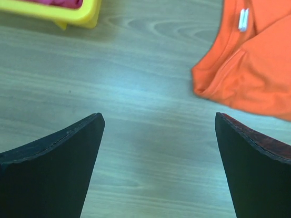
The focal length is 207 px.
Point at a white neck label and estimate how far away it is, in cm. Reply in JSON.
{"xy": [243, 19], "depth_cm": 27.2}
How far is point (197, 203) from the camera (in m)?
0.268
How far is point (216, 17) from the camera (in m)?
0.287
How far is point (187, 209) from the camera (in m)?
0.267
